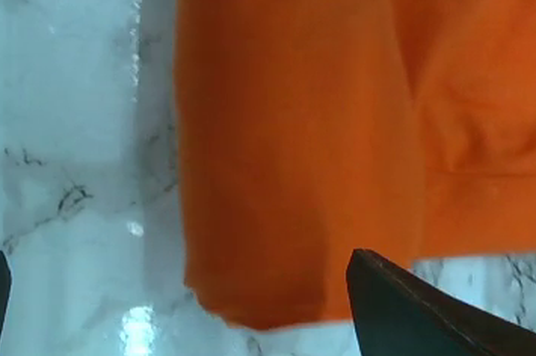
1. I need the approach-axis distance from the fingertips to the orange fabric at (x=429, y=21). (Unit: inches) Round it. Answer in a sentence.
That'd be 4 inches.
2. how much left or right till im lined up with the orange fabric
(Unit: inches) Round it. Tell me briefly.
For the orange fabric: 4 inches to the right.
